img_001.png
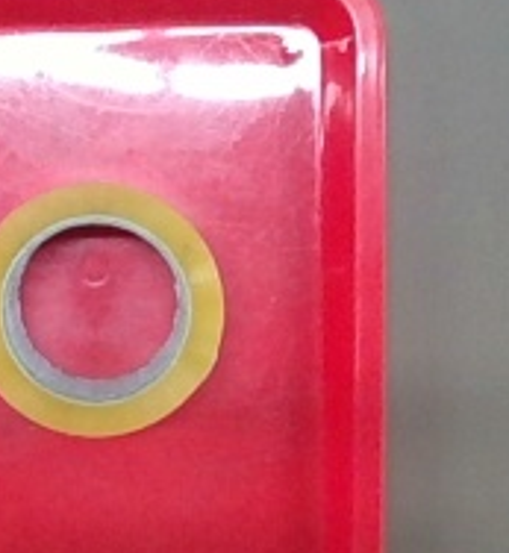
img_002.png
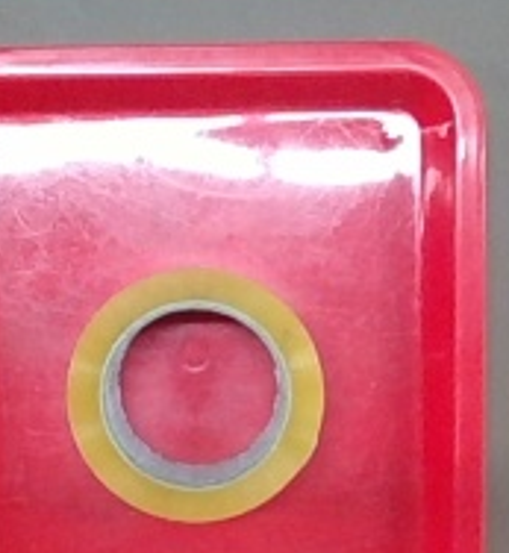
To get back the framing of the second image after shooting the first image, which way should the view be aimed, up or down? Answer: up
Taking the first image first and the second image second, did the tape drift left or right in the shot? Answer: right
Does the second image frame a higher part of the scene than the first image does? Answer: yes
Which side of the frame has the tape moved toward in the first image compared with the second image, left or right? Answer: left
